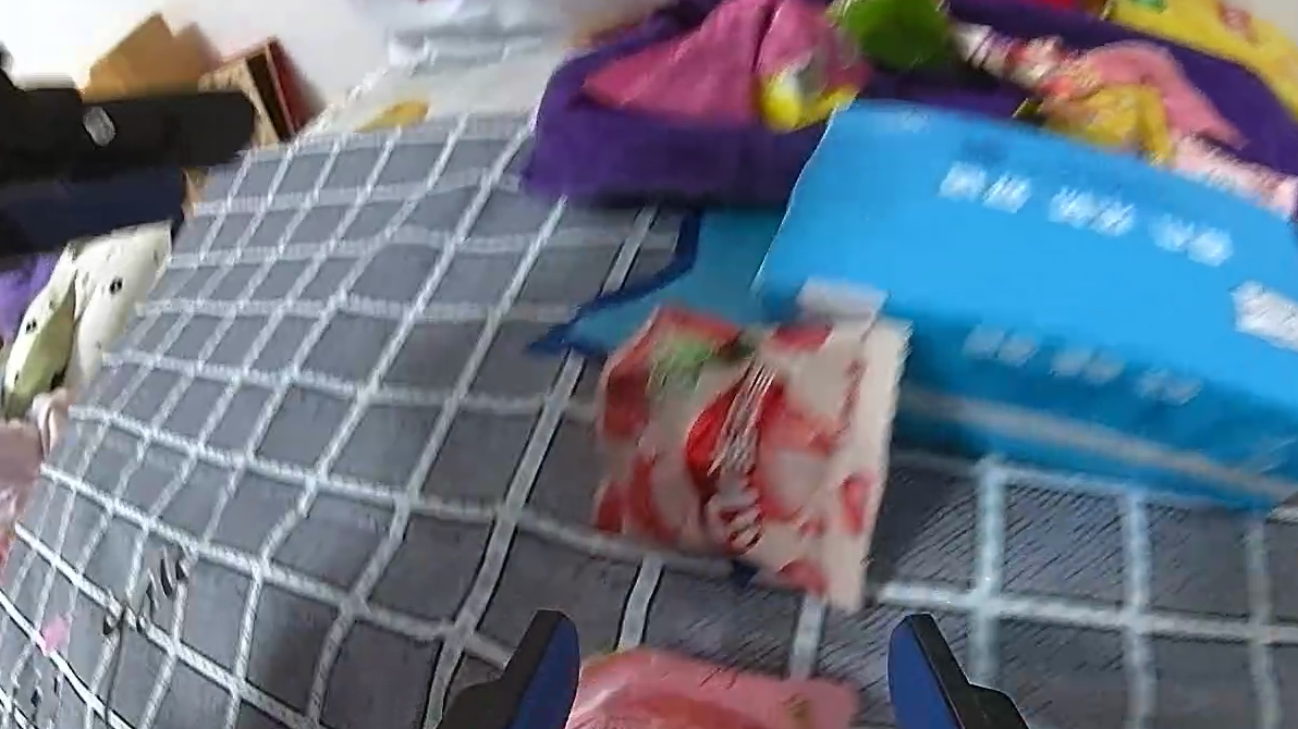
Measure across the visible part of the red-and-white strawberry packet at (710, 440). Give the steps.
Actual size ≈ 7.3 cm
Edges: (596, 422), (886, 468)
Apparent size = √((886 − 596)² + (468 − 422)²) = 294 px
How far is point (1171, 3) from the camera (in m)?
0.27
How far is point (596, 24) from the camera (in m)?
0.37
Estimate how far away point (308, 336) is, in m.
0.24
